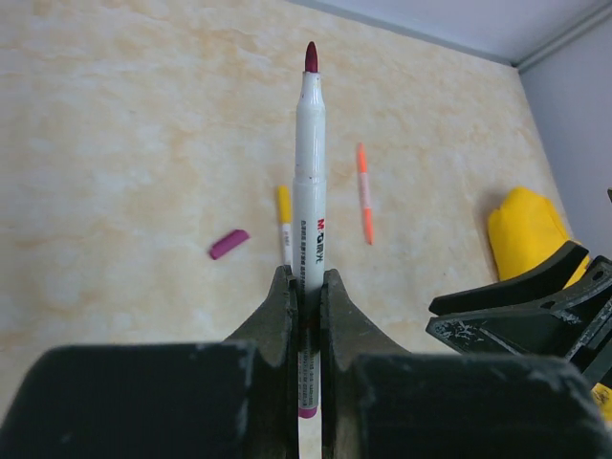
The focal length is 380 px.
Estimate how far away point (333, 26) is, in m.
0.54
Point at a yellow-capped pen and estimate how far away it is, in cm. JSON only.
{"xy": [283, 191], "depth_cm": 40.6}
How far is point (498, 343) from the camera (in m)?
0.26
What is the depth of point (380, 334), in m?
0.09
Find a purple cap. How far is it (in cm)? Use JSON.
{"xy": [236, 236], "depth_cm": 36.6}
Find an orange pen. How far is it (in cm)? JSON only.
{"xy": [361, 164], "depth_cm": 48.3}
